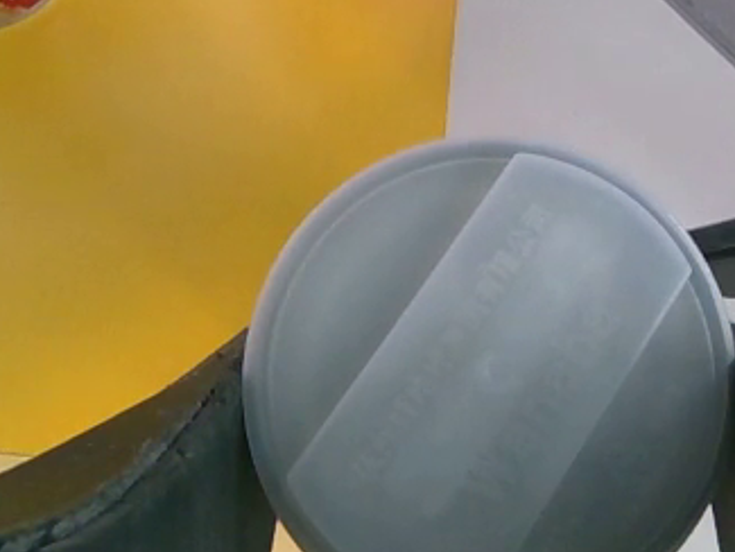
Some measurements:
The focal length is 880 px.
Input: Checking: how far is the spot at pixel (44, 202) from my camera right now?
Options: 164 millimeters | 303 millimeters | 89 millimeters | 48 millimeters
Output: 303 millimeters
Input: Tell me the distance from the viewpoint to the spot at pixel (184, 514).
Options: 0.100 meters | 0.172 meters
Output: 0.100 meters
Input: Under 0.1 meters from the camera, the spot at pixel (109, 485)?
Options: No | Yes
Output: Yes
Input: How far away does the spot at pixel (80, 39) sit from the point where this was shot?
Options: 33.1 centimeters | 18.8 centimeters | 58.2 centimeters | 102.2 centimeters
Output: 33.1 centimeters
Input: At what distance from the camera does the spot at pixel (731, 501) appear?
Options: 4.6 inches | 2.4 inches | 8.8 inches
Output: 4.6 inches
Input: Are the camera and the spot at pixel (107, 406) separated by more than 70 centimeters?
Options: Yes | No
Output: No
